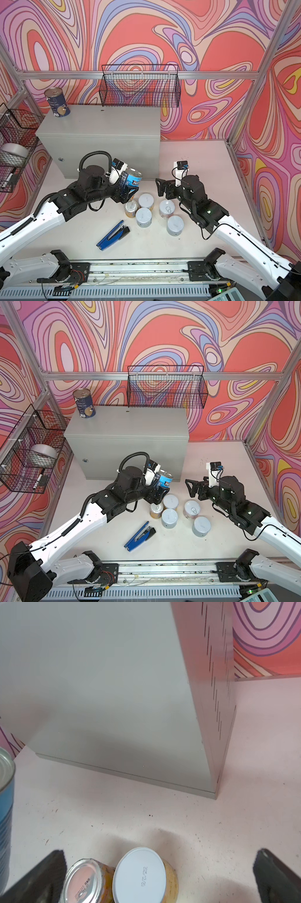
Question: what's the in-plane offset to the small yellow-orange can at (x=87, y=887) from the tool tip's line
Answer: 3.6in to the left; 7.2in down

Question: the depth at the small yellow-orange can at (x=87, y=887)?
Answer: 10.2in

